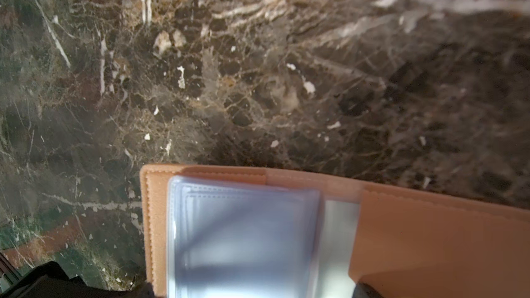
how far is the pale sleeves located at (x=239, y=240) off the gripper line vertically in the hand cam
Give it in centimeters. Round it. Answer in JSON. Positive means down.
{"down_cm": -2}

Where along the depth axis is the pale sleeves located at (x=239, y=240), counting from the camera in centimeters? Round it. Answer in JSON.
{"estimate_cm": 10}

